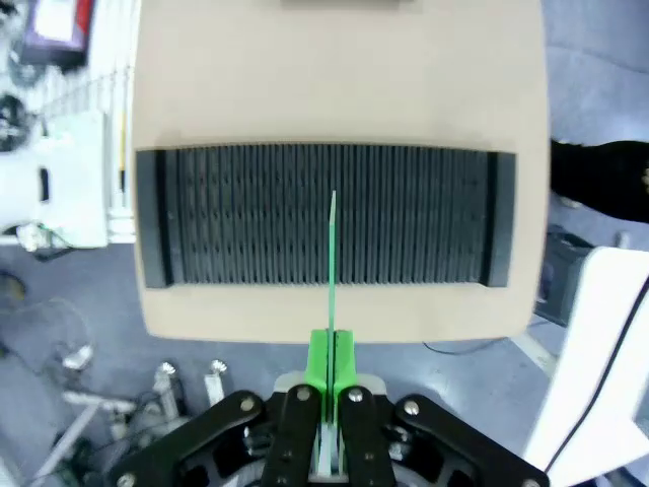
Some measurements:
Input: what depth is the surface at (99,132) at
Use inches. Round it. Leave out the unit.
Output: 21
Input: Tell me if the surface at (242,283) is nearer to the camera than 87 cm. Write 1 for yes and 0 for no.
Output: 1
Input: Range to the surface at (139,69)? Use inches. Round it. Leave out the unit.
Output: 16
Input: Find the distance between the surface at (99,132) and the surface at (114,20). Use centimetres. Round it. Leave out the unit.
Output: 22
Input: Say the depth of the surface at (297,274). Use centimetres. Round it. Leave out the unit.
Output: 46
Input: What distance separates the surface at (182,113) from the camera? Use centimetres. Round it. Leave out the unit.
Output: 43
